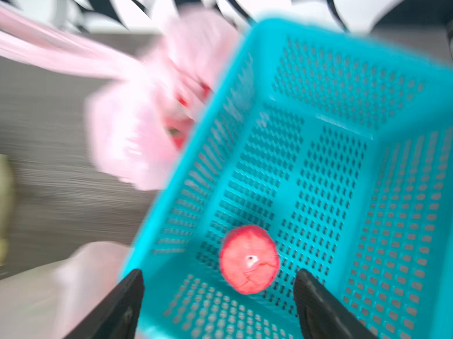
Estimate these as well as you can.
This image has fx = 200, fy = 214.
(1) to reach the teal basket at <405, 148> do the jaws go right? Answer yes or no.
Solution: yes
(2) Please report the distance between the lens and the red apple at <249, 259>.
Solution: 21.7 centimeters
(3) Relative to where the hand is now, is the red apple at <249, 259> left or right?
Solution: right
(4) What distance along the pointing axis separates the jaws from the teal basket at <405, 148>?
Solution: 17.9 centimeters
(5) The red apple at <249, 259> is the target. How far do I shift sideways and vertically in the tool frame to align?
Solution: 2.5 centimeters to the right, 9.6 centimeters down
